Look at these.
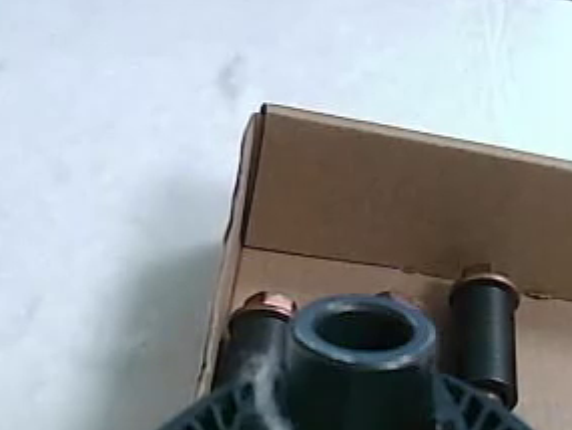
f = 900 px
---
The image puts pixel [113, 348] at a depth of 25.1 centimetres.
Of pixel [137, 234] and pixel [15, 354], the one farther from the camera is pixel [137, 234].
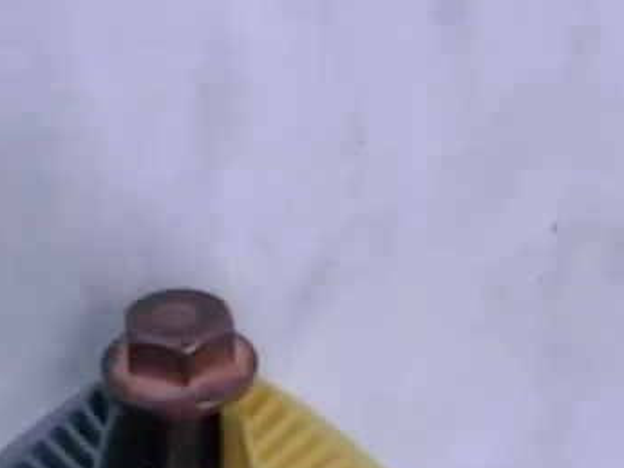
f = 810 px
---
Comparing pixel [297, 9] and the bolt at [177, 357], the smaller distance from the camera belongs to the bolt at [177, 357].
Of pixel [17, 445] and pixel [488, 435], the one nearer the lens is pixel [17, 445].
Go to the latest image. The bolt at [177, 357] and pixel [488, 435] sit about 6.7 centimetres from each other.
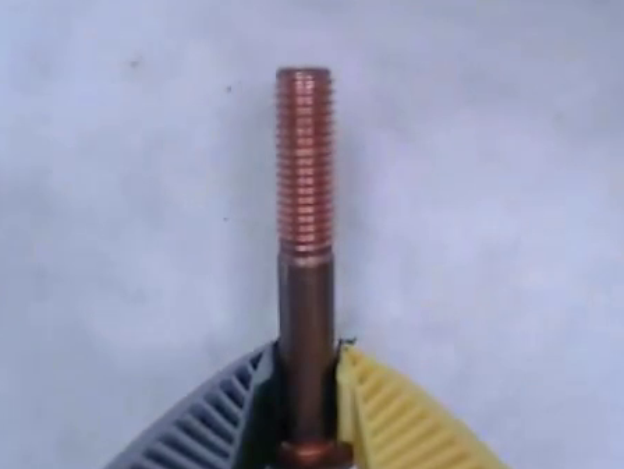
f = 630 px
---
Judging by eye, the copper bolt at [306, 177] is 11.3 centimetres from the camera.
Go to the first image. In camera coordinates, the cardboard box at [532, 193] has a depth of 26.3 centimetres.
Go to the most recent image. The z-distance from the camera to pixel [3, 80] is 14.4 centimetres.
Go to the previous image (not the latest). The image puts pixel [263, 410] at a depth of 11.5 centimetres.
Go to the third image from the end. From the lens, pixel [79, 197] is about 29.4 centimetres away.
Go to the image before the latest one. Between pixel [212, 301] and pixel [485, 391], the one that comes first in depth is pixel [212, 301].
